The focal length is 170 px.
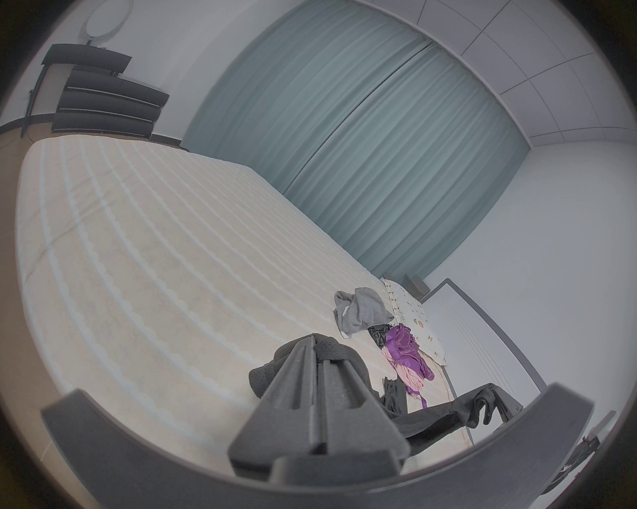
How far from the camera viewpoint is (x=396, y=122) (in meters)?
1.255

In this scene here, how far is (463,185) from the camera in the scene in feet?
4.327

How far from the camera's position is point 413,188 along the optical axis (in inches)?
56.18

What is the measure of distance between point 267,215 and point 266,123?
52.18 inches

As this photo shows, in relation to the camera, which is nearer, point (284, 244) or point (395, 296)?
point (284, 244)

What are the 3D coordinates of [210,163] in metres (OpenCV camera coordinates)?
(-0.601, -0.508, 0.798)

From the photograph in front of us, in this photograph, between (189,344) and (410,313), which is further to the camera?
(410,313)

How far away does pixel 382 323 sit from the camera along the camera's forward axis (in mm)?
635

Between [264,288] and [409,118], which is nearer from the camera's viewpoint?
[264,288]

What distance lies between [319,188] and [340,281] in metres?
1.074

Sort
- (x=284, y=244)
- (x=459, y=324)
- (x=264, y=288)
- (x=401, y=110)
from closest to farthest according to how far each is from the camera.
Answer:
(x=264, y=288) → (x=284, y=244) → (x=459, y=324) → (x=401, y=110)

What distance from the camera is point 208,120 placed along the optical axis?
1.492m

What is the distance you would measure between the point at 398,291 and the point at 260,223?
1.090 metres

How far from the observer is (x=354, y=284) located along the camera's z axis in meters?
0.917

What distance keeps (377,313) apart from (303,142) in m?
1.574

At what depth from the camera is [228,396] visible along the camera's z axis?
0.191 m

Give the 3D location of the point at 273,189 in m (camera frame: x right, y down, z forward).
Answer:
(-0.352, -0.520, 1.301)

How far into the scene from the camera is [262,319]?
351 mm

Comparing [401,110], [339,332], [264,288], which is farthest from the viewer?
[401,110]

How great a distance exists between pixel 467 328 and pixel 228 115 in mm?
2913

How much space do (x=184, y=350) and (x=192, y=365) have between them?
0.025m

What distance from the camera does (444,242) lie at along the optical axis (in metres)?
1.538

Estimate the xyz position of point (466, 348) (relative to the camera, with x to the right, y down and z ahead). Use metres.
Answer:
(0.926, 0.587, 0.778)
